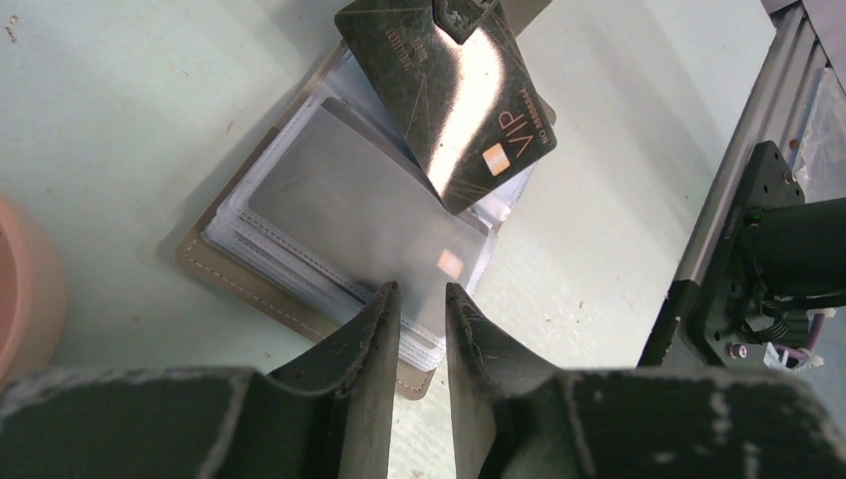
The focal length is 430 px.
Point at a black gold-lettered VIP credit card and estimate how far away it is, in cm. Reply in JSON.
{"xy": [456, 92], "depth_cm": 15.7}
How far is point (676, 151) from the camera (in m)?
0.29
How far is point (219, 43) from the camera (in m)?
0.15
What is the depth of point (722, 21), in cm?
35.5
